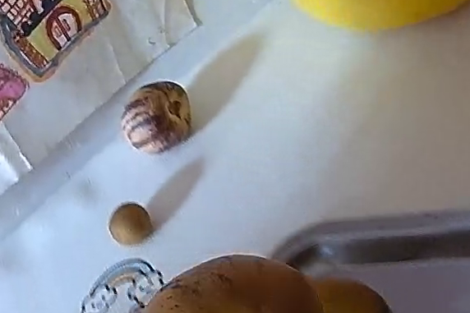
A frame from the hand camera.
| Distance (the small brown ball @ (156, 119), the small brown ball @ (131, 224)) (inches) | 3.0 |
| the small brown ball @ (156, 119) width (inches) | 1.9 |
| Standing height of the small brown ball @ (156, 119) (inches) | 1.7 |
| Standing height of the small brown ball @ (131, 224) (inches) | 0.8 |
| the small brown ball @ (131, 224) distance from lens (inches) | 14.9 |
